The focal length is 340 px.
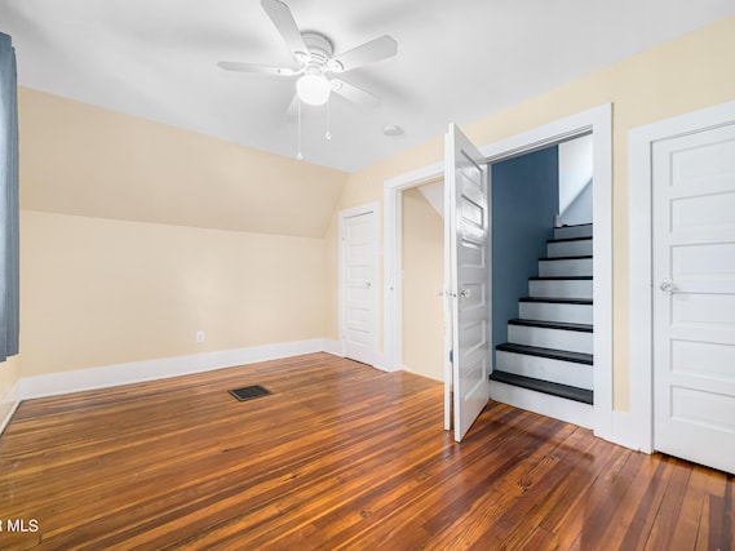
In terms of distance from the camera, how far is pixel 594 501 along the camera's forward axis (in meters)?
1.50

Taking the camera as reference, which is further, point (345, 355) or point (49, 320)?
point (345, 355)

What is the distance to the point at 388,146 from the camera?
3.43 meters

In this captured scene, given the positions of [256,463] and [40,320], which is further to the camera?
[40,320]

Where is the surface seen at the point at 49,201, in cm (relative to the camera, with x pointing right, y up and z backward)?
(-275, 64, -307)

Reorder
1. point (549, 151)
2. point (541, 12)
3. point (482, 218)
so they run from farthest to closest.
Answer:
point (549, 151)
point (482, 218)
point (541, 12)

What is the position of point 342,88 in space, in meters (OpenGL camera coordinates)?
(-0.14, 1.15, -2.08)

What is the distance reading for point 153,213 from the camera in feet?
11.6

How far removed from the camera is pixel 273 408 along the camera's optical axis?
8.89 feet

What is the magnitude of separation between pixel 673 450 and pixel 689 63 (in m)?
2.15

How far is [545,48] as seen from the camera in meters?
1.93

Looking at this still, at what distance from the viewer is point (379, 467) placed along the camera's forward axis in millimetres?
1827

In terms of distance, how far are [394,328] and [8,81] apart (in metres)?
3.25

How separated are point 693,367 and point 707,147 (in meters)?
1.19

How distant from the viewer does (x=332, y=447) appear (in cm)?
207

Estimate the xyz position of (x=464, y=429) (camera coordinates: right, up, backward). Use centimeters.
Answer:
(63, -99, -214)

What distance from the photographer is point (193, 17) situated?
1790 mm

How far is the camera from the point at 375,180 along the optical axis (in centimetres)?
389

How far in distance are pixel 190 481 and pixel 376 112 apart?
8.51 feet

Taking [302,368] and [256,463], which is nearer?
[256,463]

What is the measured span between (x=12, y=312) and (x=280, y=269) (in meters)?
2.60

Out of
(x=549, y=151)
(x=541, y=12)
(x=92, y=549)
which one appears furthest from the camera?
(x=549, y=151)

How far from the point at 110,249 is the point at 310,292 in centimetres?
220
